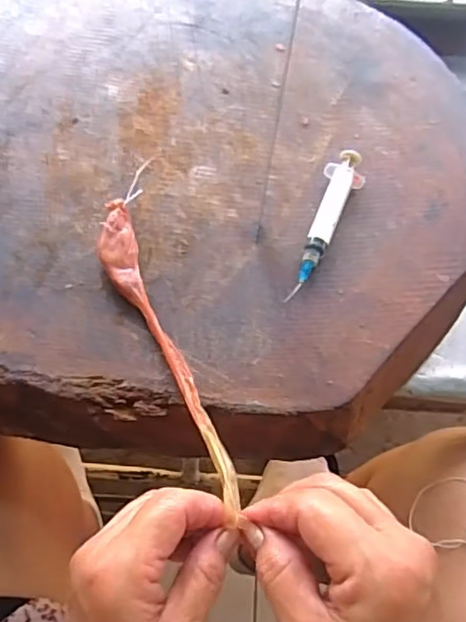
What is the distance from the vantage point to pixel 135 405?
33.3 cm

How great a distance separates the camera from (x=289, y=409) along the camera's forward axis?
0.338m

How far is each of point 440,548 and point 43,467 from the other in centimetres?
31.1

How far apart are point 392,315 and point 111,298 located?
16.8 centimetres

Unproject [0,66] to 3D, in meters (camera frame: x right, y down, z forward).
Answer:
(-0.165, -0.170, 0.424)

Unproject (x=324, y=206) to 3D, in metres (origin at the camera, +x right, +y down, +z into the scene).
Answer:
(0.055, -0.063, 0.388)

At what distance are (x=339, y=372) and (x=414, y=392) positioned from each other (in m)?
0.126

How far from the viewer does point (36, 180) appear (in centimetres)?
38.7

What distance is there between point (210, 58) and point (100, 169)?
123mm

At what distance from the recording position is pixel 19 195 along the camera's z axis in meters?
0.381

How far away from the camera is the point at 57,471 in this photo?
0.491 m

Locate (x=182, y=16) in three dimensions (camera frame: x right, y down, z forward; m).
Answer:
(-0.040, -0.215, 0.463)

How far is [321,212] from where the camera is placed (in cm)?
38.6

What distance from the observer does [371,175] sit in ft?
1.340

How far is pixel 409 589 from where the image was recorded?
23.2cm

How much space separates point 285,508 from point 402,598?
0.060m

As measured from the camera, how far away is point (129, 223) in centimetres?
36.9

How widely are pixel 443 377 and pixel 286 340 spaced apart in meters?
0.166

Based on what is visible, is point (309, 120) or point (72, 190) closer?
point (72, 190)
